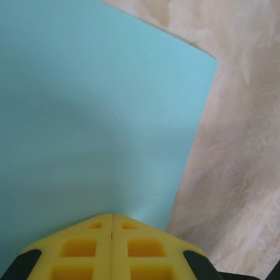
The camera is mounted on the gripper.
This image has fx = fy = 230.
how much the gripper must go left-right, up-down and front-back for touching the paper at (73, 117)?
Go 12 mm to the left, 48 mm up and 4 mm back.
